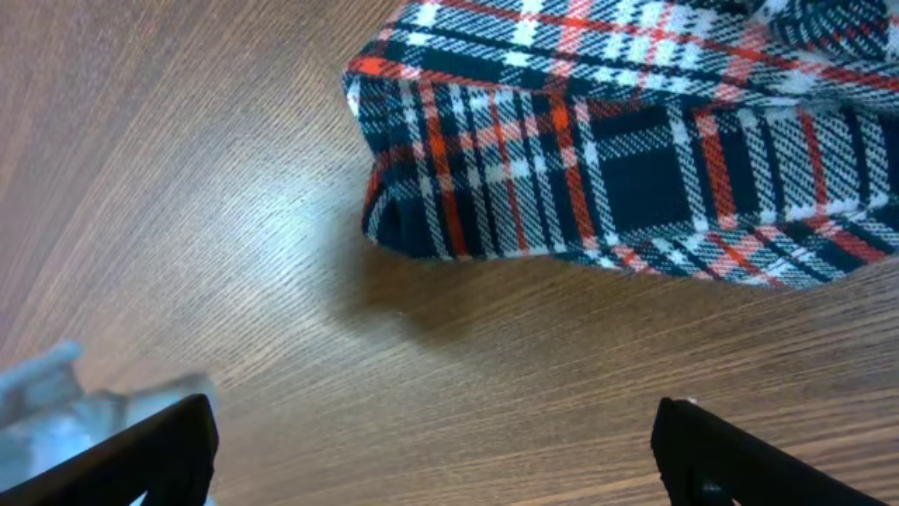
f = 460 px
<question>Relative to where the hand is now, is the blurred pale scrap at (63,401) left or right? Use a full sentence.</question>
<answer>To center on the blurred pale scrap at (63,401), the arm must translate left.</answer>
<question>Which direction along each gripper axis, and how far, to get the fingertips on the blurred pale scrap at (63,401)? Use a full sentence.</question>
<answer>Measured from the fingertips in gripper coordinates, the blurred pale scrap at (63,401) lies 0.325 meters left, 0.203 meters down and 0.221 meters forward.</answer>
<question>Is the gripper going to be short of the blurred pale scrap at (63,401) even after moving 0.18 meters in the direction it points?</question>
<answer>yep</answer>
